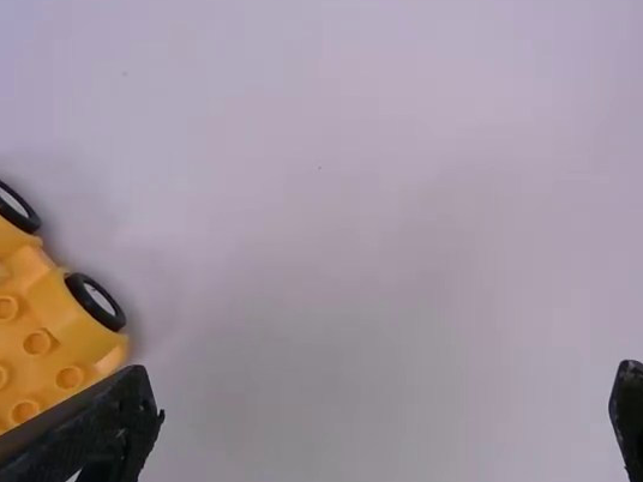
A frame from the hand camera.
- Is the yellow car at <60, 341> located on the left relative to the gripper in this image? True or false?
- true
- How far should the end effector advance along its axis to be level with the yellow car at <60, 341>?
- about 2 in
